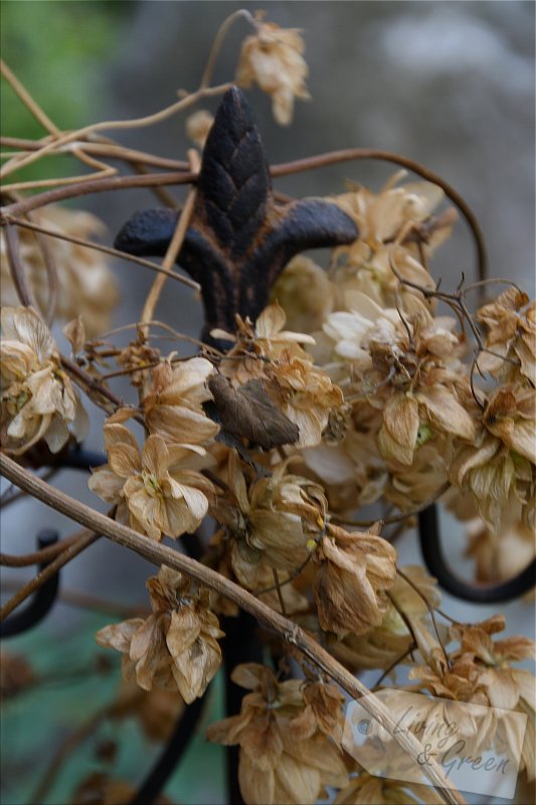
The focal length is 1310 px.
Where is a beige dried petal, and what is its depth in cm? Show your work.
Position in the image: (447, 412)
Opposite edges: (421, 387), (474, 438)
Span in the image = sqrt((474 - 421)**2 + (438 - 387)**2) = 74 px
Actual span ~ 2.1 cm
Depth = focal length * actual span / span in the image = 1310 * 2.1 / 74 = 37.2 cm
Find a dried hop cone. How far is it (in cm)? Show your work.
Position in the image: (170, 638)
Opposite edges: (162, 687), (179, 573)
Span in the image = sqrt((179 - 162)**2 + (687 - 573)**2) = 115 px
Actual span ~ 3.2 cm
Depth = focal length * actual span / span in the image = 1310 * 3.2 / 115 = 36.5 cm
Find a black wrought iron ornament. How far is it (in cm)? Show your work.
Position in the image: (237, 223)
Opposite edges: (207, 338), (243, 95)
Span in the image = sqrt((243 - 207)**2 + (338 - 95)**2) = 246 px
Actual span ~ 8.3 cm
Depth = focal length * actual span / span in the image = 1310 * 8.3 / 246 = 44.2 cm
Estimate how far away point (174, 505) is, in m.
0.36
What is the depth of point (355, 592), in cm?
35.6
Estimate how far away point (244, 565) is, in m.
0.38
